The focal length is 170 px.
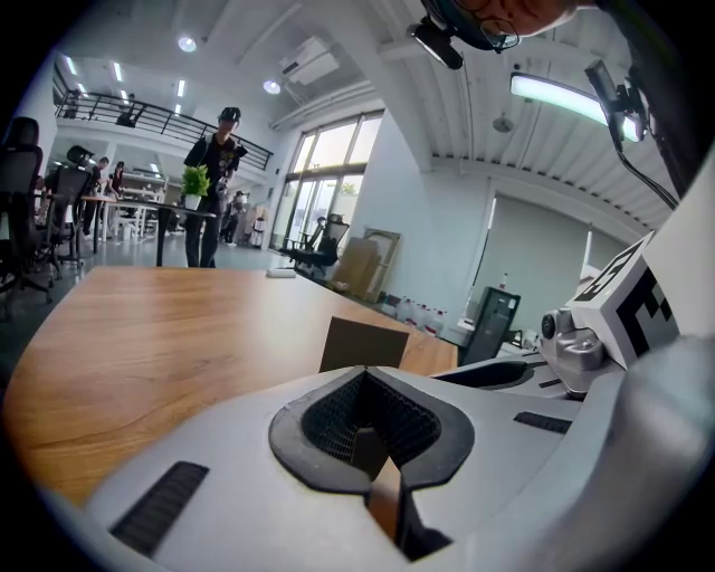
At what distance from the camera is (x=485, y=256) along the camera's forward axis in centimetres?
210.4

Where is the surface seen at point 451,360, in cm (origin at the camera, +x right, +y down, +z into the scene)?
(29.6, 24.8, 48.9)

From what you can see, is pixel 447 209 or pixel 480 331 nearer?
pixel 480 331

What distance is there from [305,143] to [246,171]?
189.4 cm

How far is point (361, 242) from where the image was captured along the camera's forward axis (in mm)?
2795

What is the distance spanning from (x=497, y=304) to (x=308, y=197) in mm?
4306

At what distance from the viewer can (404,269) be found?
8.362 ft

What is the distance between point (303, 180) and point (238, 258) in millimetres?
2674

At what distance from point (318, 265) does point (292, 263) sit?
38.31 inches

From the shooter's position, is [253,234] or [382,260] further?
[253,234]

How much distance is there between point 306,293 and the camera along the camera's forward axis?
724 mm

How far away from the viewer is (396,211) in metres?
2.597

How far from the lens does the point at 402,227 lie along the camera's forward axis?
2556 mm

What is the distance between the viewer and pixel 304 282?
89.2 centimetres

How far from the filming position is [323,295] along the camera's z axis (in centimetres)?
76.0

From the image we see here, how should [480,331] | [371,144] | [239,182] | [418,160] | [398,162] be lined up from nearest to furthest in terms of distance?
[480,331] → [418,160] → [398,162] → [371,144] → [239,182]

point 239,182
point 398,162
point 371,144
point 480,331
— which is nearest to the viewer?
point 480,331

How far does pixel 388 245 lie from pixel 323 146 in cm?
349.6

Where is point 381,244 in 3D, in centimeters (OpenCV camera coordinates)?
(32.5, -66.2, 267.9)

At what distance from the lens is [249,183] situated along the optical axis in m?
4.050

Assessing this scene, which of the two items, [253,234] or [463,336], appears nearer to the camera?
[463,336]

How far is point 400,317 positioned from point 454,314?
78.3 centimetres

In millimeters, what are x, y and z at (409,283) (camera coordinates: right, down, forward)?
(730, -26, 2515)
